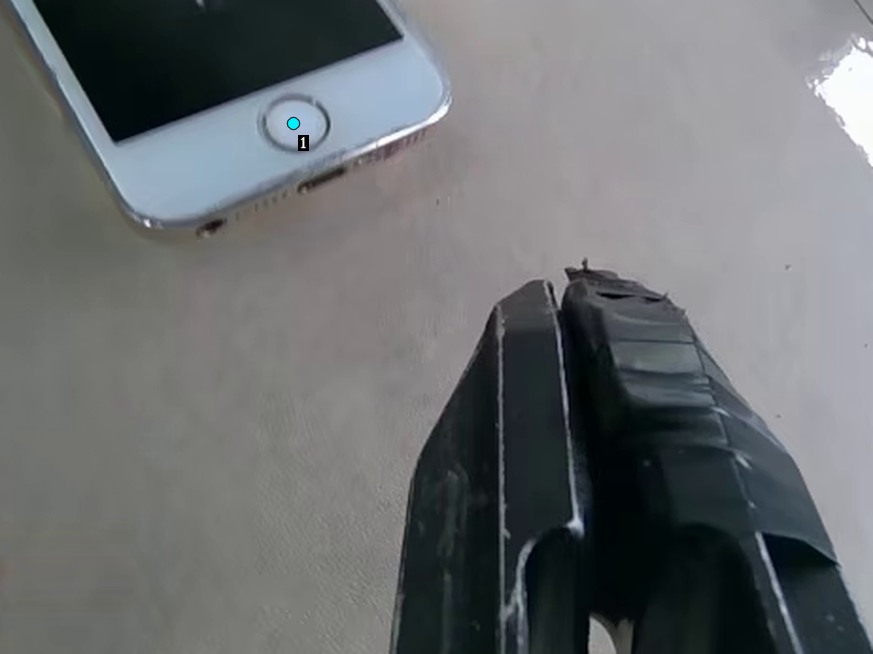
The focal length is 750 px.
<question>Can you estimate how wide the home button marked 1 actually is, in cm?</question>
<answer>approx. 1.1cm</answer>
